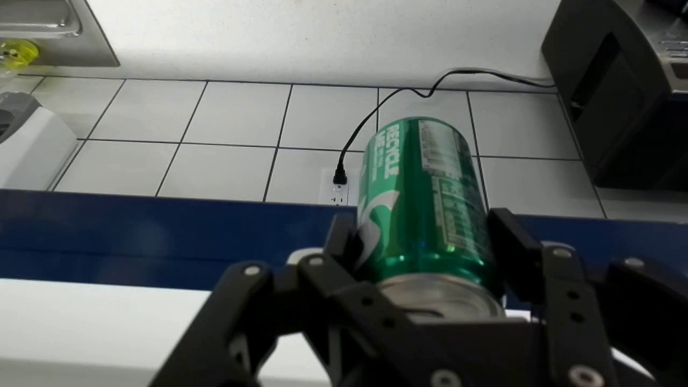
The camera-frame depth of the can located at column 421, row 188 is 6.1 in.
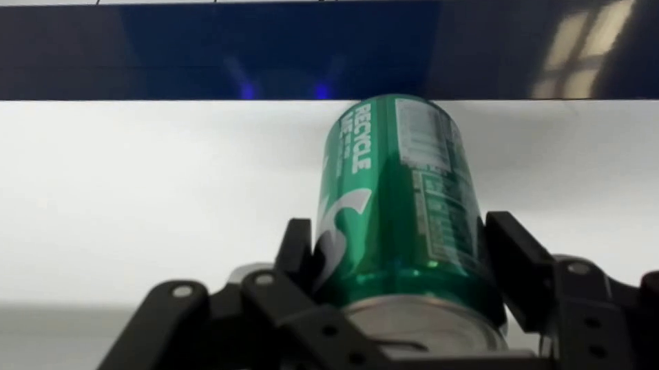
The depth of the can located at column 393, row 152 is 6.6 in.
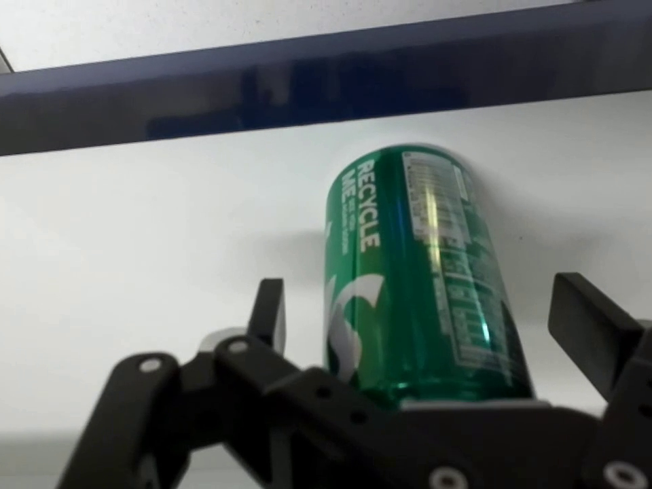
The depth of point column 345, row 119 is 6.8 in.
